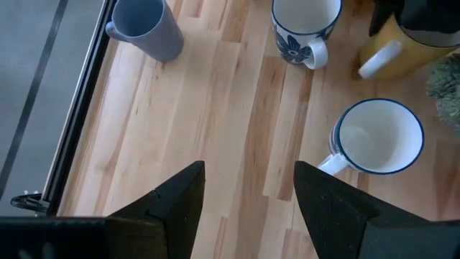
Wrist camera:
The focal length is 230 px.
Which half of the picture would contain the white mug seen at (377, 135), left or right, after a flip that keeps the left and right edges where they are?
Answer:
Right
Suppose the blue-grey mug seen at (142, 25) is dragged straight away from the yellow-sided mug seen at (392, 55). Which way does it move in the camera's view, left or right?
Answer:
Left
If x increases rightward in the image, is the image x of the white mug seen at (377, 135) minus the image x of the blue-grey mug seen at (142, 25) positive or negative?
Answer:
Positive
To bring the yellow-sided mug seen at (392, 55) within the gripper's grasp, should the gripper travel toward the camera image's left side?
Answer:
No
